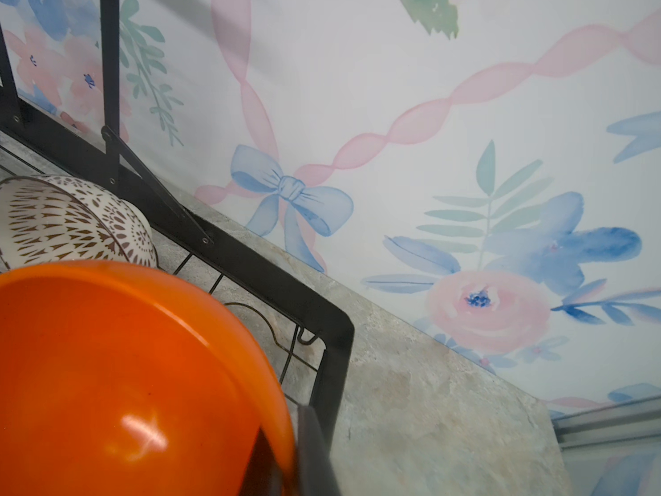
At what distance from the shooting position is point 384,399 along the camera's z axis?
1.092 feet

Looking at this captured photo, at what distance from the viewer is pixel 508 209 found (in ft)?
0.997

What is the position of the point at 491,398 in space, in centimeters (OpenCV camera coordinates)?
(20.8, 18.6, 42.3)

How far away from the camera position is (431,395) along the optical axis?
14.59 inches

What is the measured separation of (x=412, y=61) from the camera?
244 millimetres

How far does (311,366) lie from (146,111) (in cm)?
30.8

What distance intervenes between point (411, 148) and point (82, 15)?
0.327 metres

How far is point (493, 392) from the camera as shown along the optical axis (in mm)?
433

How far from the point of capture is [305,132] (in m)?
0.292

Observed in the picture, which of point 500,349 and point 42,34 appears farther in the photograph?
point 500,349

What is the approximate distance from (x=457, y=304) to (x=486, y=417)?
0.454 ft

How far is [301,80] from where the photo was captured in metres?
0.264

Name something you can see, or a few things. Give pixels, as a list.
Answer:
- plain orange bowl (105, 379)
- black wire dish rack (275, 282)

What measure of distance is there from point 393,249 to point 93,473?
31.0cm

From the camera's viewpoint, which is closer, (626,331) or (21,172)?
(21,172)

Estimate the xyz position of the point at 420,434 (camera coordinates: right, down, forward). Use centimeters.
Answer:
(9.4, 18.6, 33.2)

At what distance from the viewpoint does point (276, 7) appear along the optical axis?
23.5 centimetres

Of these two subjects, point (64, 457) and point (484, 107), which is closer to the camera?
point (64, 457)
